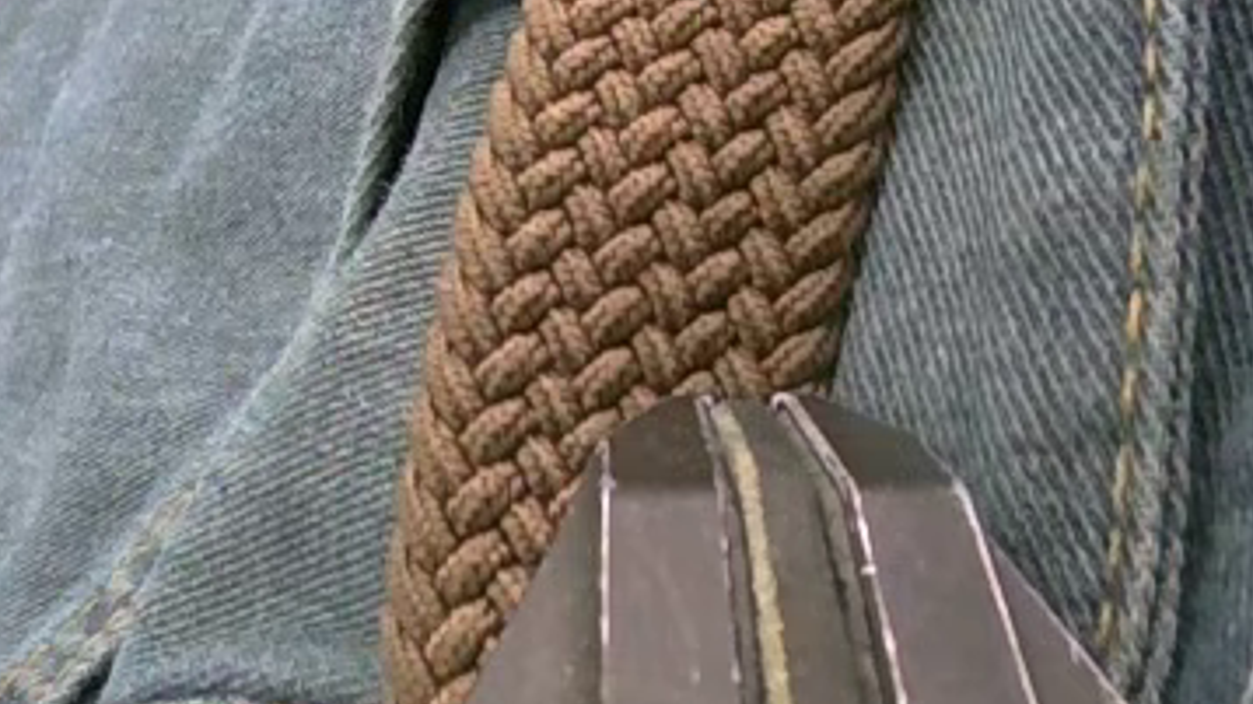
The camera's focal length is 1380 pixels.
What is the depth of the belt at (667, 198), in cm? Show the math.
Actual size ≈ 3.3 cm
Endpoints: (474, 151), (858, 246)
Size in the image = √((858 - 474)² + (246 - 151)²) = 396 px
Distance from the camera = focal length · actual size / size in the image = 1380 · 3.3 / 396 = 11.5 cm
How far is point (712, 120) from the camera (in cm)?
10.8
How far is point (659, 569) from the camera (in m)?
0.069
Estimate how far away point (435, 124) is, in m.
0.136
